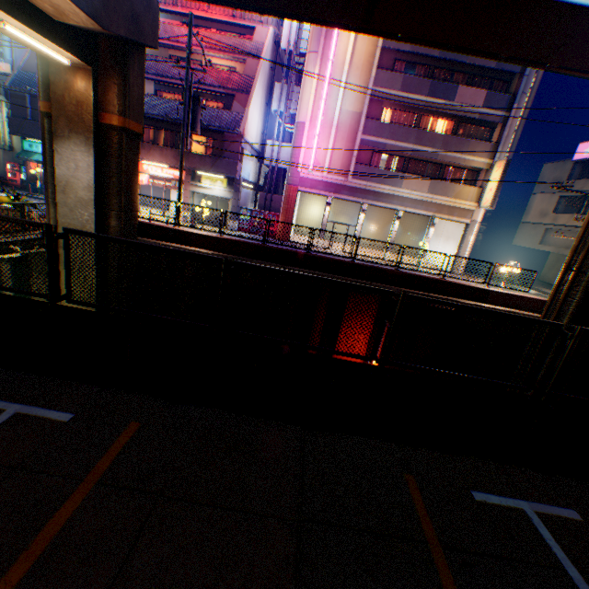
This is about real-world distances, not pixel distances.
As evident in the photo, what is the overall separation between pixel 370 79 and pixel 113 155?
18.5 m

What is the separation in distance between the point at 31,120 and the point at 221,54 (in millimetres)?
15423

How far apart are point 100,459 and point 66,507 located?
0.55m

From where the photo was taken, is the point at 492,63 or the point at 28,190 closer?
the point at 492,63

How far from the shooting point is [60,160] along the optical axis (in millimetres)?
11117

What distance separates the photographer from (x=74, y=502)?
2.88 meters

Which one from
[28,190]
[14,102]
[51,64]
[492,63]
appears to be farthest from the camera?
[28,190]

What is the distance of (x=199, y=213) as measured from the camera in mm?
24797

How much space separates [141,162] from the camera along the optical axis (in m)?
23.2

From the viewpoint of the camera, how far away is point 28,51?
22781mm

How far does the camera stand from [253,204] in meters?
31.3

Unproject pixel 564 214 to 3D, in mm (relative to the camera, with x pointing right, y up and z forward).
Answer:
(24678, 7273, 26906)

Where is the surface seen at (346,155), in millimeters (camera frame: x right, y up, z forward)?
(4009, 10678, 22703)

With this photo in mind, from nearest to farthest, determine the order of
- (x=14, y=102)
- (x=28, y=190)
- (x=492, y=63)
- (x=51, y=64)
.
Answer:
(x=51, y=64)
(x=492, y=63)
(x=14, y=102)
(x=28, y=190)

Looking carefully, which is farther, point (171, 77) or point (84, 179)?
point (171, 77)

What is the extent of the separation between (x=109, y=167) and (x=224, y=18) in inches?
904

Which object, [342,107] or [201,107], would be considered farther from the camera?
[342,107]

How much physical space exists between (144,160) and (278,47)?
1636 centimetres

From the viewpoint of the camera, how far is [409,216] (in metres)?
30.8

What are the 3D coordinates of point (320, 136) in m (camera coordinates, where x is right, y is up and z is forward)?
(2.00, 12.01, 22.41)

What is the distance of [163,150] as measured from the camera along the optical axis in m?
22.5

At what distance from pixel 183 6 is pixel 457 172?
27.5 m

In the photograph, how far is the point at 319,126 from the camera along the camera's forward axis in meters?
20.7
